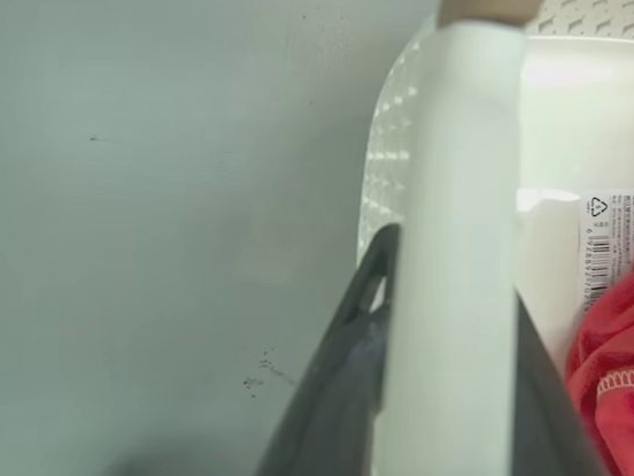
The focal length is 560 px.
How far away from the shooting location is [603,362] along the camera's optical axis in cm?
21.2

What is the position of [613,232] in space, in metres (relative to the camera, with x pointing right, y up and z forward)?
(0.132, 0.002, 0.232)

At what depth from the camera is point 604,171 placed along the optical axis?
229 mm

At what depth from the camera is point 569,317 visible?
237 millimetres

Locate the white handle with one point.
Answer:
[450, 300]

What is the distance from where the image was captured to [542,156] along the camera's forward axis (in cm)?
22.8

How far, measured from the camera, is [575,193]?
0.758 feet

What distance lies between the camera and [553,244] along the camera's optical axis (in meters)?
0.235

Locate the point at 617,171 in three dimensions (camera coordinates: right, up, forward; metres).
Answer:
(0.132, 0.029, 0.228)

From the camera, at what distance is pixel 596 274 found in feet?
0.770

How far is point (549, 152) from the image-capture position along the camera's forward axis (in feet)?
0.747
